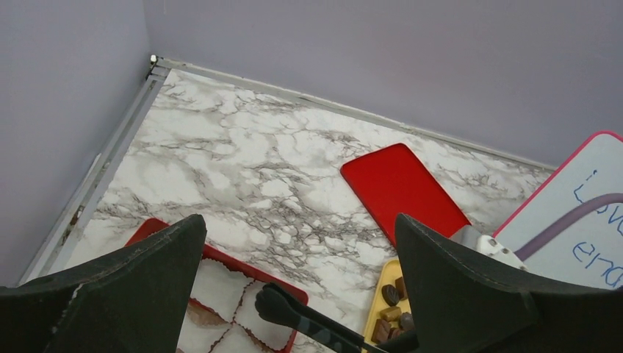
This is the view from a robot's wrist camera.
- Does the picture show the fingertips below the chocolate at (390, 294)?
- No
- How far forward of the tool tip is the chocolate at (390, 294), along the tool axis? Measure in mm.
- 110 mm
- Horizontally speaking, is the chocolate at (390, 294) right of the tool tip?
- Yes
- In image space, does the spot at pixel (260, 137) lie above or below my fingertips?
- Above
